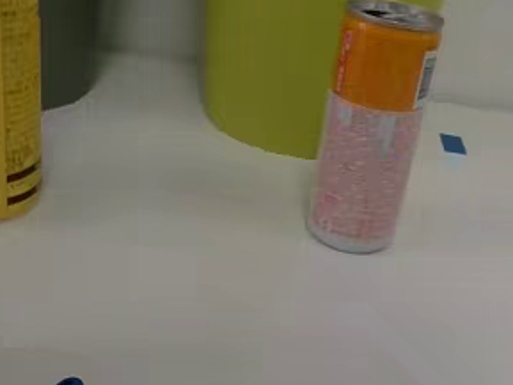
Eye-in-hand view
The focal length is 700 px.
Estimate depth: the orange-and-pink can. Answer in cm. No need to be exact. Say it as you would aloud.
Thirty-six centimetres

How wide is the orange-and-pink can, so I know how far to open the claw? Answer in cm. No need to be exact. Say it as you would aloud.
Five centimetres

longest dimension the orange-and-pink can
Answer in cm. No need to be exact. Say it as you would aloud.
Fourteen centimetres

